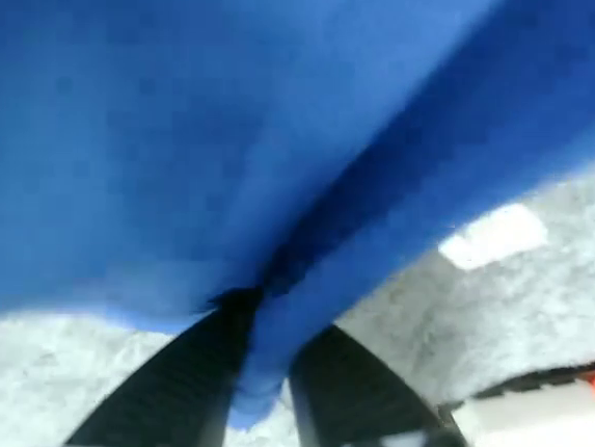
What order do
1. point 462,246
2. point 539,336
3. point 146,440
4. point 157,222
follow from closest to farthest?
point 146,440 → point 157,222 → point 462,246 → point 539,336

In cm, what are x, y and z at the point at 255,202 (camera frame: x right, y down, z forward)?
(-0.9, -0.5, 10.6)

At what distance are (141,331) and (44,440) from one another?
61mm

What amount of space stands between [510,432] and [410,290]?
0.076 metres

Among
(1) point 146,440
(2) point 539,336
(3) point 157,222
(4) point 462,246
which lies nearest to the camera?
(1) point 146,440

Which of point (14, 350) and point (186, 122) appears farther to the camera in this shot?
point (14, 350)

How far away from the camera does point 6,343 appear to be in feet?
0.387

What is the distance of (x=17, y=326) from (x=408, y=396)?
9.3 centimetres

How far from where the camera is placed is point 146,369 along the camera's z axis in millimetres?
98

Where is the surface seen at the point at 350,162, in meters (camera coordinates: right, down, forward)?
(0.012, -0.013, 0.102)

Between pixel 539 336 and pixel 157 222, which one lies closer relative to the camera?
pixel 157 222

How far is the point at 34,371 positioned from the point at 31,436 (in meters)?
0.031

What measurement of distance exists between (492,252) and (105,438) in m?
0.107

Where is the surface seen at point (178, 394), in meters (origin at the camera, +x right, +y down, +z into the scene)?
(-0.024, 0.034, 0.092)

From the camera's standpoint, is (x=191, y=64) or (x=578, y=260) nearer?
(x=191, y=64)

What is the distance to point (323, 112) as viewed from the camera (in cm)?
9.6

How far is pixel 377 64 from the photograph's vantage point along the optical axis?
9.1 cm

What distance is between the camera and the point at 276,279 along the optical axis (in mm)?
116

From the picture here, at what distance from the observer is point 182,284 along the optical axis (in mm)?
116

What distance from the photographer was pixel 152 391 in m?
0.093

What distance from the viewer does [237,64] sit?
89 millimetres

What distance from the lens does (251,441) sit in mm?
165
